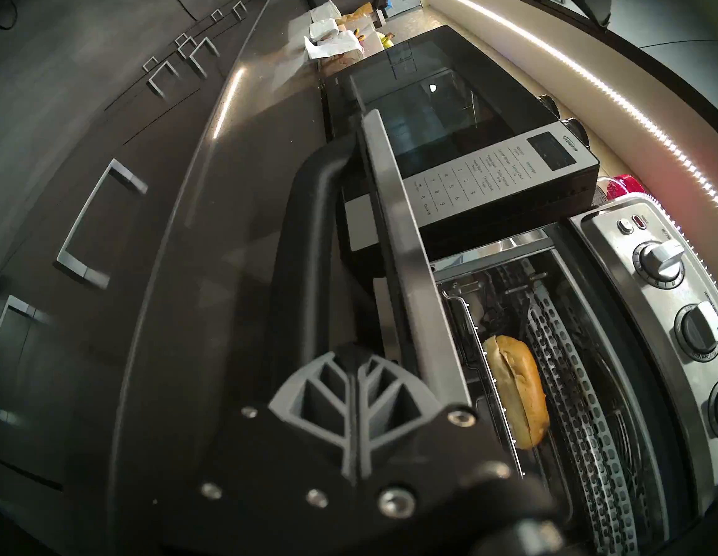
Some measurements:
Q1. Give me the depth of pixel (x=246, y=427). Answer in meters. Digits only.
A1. 0.069

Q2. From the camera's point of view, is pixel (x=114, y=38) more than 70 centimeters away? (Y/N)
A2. Y

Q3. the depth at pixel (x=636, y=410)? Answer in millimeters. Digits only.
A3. 196

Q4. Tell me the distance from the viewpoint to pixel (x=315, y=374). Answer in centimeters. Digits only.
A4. 9.0

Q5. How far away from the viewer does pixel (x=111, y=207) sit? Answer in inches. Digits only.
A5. 8.0

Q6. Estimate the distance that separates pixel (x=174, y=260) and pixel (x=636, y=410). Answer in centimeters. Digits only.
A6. 32.5

